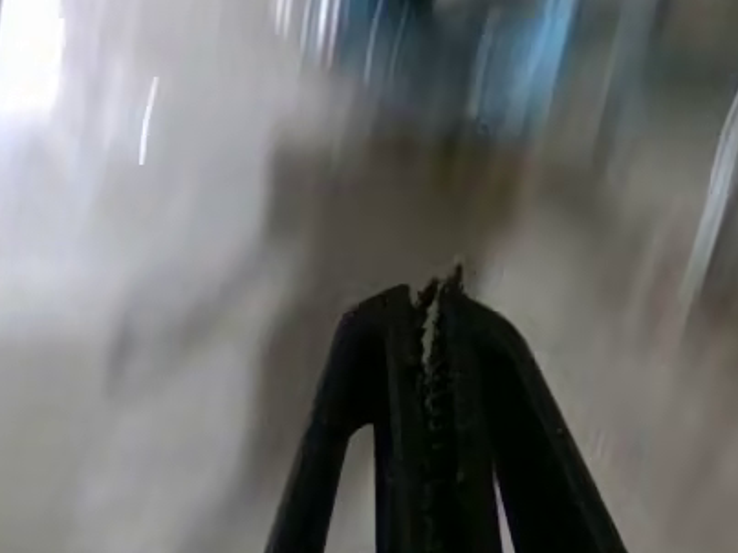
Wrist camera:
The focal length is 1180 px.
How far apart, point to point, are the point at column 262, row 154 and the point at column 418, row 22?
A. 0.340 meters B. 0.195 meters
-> B. 0.195 meters
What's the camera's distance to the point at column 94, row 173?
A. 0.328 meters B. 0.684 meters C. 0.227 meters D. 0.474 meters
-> B. 0.684 meters
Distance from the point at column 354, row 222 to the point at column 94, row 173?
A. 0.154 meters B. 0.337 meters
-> A. 0.154 meters
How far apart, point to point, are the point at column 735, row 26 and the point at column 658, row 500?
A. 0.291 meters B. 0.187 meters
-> A. 0.291 meters
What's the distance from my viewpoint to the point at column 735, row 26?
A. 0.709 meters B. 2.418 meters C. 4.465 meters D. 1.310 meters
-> A. 0.709 meters
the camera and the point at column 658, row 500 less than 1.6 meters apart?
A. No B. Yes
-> B. Yes
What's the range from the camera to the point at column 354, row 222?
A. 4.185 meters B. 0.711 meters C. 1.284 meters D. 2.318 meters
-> B. 0.711 meters
